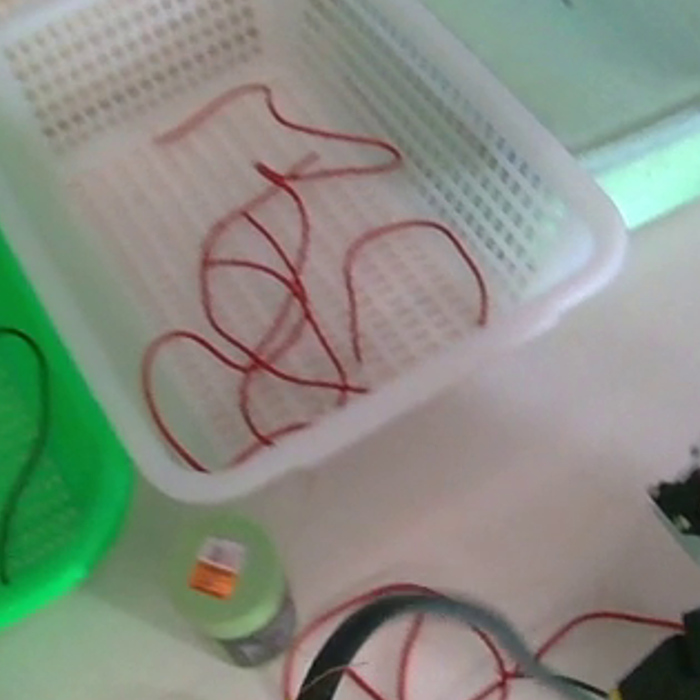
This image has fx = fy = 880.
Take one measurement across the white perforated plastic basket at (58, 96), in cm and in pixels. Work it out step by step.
Actual size: about 26.2 cm
Edges: (47, 306), (473, 57)
Size in pixels = sqrt((473 - 47)^2 + (306 - 57)^2) = 493 px
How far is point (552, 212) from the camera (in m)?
0.448
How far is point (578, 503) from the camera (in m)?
0.473
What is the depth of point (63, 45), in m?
0.545
